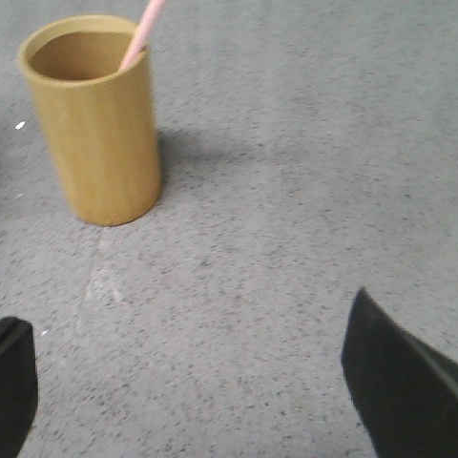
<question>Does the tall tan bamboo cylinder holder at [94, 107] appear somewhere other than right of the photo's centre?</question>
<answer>Yes.</answer>
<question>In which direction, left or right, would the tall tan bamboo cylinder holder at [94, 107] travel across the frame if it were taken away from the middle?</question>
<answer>Left.</answer>
